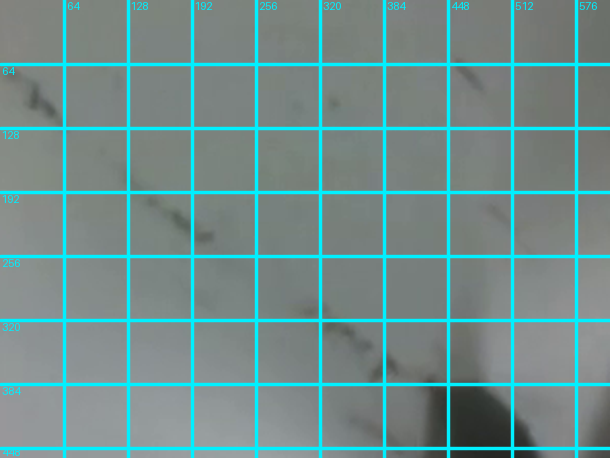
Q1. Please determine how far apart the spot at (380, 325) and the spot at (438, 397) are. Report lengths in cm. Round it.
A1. 1 cm

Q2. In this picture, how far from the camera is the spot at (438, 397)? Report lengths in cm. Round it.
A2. 12 cm

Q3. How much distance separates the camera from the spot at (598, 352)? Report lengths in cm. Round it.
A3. 12 cm

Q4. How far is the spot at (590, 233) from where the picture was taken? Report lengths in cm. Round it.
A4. 11 cm

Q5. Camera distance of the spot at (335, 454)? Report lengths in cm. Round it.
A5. 12 cm

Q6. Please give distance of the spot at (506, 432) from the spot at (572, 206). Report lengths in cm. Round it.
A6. 2 cm

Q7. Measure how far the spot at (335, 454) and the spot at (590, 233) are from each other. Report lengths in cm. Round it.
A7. 3 cm

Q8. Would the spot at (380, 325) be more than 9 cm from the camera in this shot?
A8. yes

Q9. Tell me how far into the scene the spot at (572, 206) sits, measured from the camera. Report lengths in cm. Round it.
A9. 11 cm

